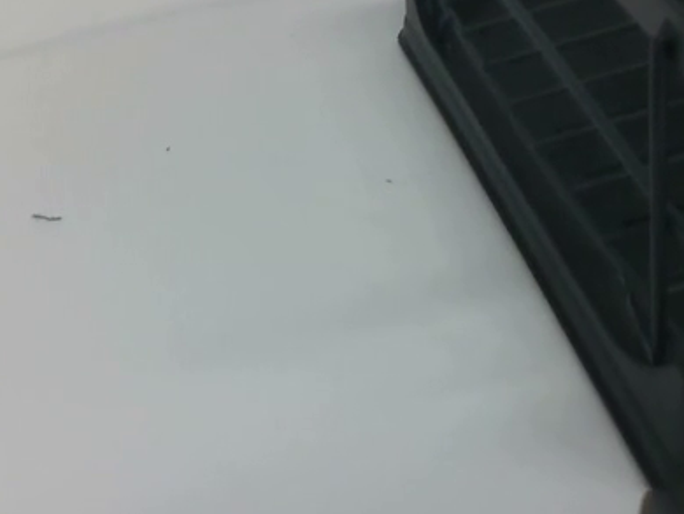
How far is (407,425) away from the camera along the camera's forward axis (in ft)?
1.058

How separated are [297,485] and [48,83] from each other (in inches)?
11.68

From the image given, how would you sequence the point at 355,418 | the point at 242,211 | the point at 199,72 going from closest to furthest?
the point at 355,418 < the point at 242,211 < the point at 199,72

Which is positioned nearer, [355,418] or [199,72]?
[355,418]

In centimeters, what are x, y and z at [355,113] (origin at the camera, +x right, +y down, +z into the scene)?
(0.6, -6.2, 46.4)

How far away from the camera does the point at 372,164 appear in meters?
0.432

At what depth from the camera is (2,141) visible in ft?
1.606

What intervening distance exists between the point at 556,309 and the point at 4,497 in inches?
7.33

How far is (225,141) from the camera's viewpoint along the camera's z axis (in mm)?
461

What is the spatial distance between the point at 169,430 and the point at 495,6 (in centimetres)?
25.8

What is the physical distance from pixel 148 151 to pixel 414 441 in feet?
0.681

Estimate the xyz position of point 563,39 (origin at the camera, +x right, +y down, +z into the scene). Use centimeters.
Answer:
(9.4, -9.2, 46.1)

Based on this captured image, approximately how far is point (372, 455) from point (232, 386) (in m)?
0.057

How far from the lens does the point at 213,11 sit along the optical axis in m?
0.557

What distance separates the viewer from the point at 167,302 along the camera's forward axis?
0.383 meters

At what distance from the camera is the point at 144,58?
53.0 cm

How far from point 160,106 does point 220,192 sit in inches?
3.24

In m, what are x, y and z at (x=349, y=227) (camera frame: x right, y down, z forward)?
(0.003, -0.011, 0.403)

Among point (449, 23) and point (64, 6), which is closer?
point (449, 23)

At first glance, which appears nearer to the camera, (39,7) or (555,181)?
(555,181)

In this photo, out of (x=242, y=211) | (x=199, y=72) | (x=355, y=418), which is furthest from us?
(x=199, y=72)

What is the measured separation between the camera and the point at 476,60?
43.6cm

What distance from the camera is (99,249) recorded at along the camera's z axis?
41.3 centimetres
